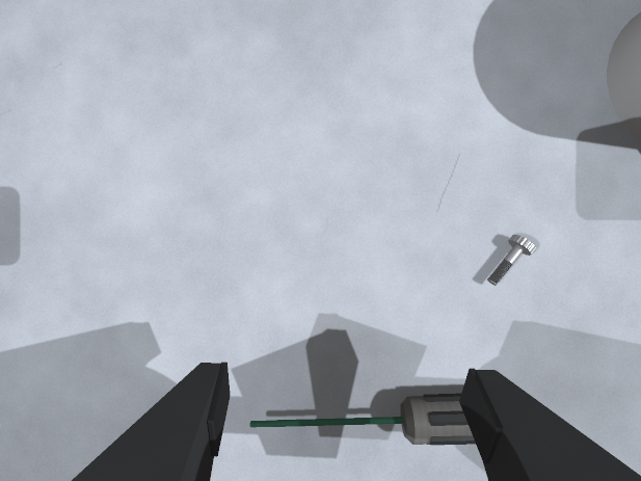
Input: Estimate depth: the screwdriver at pixel x=416, y=420. I need it in centimeters.
Output: 18.3cm
Input: What is the depth value of the bolt at pixel x=512, y=257? I need it in centimeters.
Output: 19.9cm
Input: What depth would a depth sensor at the camera report for the surface at x=18, y=221? I need it in centimeters.
Output: 20.9cm
Input: Could you estimate how far the surface at x=356, y=250 is from the camera? I need it in centimeters.
Output: 20.8cm
